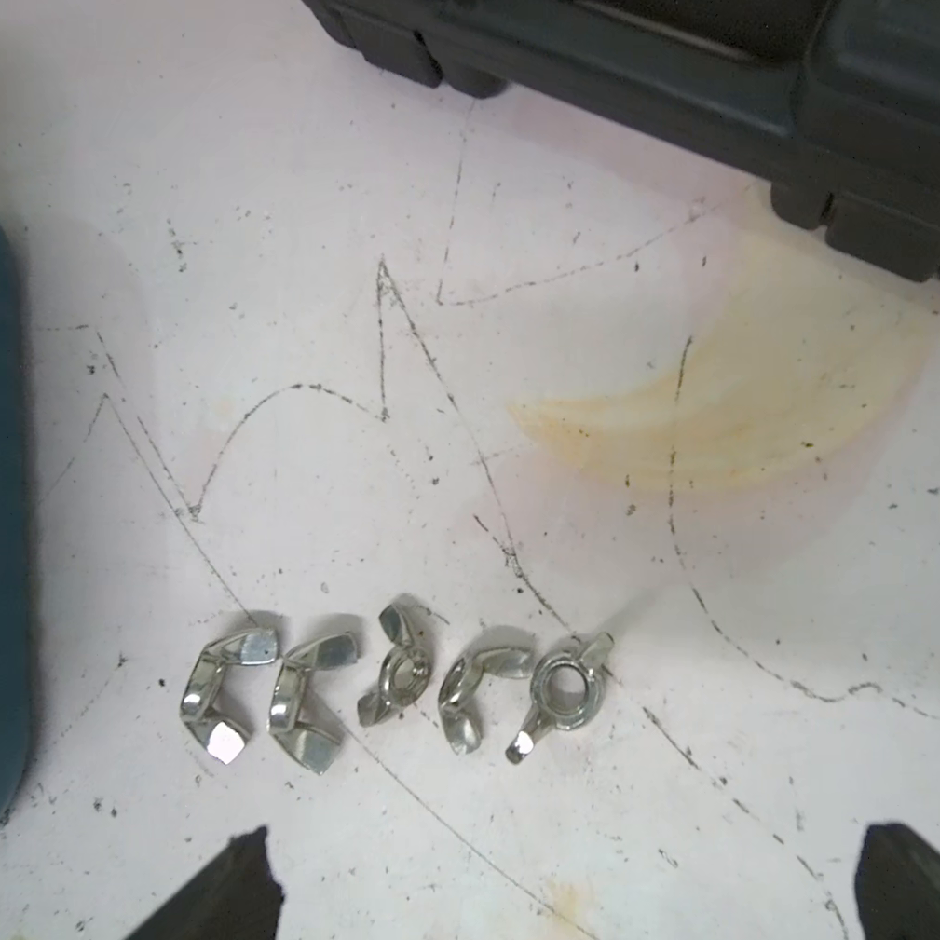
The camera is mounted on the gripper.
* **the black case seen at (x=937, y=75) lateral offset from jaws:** 7.0 centimeters to the right.
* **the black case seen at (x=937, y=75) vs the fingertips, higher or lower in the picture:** Higher.
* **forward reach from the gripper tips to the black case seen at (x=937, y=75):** 8.0 centimeters.
